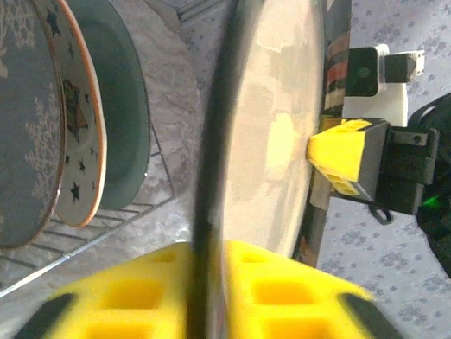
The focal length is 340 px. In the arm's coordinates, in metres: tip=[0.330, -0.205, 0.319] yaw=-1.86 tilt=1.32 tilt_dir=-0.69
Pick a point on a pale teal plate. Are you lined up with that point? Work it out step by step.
Pale teal plate: pixel (117, 115)
Where the gripper would land if lowered vertically: left of the image
Error right in the image ≈ 0.061 m
Error up in the image ≈ 0.154 m
Image right, in the arm's axes = (cos(yaw), sin(yaw)) = (cos(-1.86), sin(-1.86)) = (-0.285, -0.958)
Image up, in the arm's axes = (-sin(yaw), cos(yaw)) = (0.958, -0.285)
Move = error right × image right + error up × image up = 0.061 × (-0.285, -0.958) + 0.154 × (0.958, -0.285) = (0.130, -0.102) m
Goal = tip + move = (0.330, -0.205) + (0.130, -0.102) = (0.460, -0.307) m
Length of the move = √(0.130² + (-0.102)²) = 0.165 m
Lined up (within 0.02 m)? 0.165 ≥ 0.02, so no
